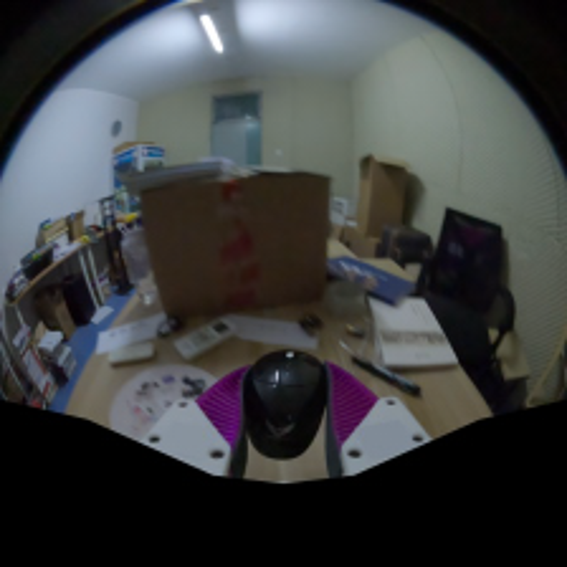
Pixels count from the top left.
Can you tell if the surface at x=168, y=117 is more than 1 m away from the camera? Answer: yep
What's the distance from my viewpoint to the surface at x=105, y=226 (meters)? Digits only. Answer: 1.91
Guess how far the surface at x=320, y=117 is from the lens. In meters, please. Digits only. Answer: 2.99
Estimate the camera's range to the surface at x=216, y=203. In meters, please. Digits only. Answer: 0.41
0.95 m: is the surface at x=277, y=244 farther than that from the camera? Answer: nope
